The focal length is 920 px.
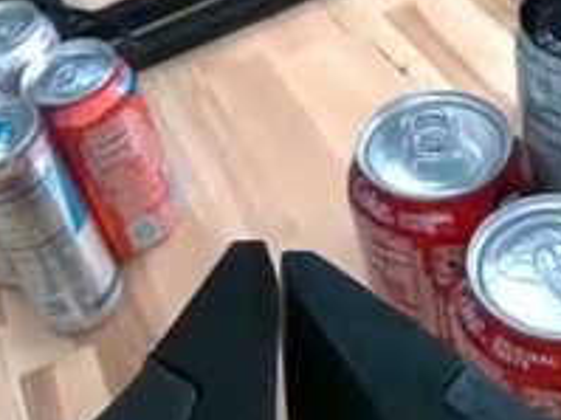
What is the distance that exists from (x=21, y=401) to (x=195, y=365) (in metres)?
0.45

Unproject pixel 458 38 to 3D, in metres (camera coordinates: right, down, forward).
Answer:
(0.120, -0.118, 0.628)

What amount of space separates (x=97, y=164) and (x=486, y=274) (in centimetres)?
25.8

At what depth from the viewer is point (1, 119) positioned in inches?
17.47

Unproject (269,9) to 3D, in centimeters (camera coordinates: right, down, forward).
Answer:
(-0.9, -15.3, 68.7)

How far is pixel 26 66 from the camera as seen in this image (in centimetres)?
49.5

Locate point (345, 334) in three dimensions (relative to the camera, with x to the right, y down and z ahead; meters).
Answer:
(0.005, 0.011, 0.082)

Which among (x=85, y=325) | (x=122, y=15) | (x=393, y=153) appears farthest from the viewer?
(x=122, y=15)

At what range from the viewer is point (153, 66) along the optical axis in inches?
26.58

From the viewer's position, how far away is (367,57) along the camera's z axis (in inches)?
24.93

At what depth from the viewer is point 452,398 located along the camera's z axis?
7.1 centimetres

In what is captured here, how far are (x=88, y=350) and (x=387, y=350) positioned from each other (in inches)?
17.60

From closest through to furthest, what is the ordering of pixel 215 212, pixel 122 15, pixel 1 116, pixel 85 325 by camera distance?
pixel 1 116
pixel 85 325
pixel 215 212
pixel 122 15

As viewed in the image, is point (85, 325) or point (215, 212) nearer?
point (85, 325)

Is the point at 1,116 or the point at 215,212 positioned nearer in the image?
the point at 1,116

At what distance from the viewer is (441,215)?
1.020ft

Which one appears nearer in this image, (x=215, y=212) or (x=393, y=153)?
(x=393, y=153)

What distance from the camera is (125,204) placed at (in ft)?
1.67

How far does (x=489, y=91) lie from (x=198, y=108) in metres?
0.19

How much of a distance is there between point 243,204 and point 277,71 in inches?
4.98

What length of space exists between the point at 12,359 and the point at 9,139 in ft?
0.47

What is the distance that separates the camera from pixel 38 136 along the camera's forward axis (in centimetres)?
43.8

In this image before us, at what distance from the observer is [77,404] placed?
1.584ft
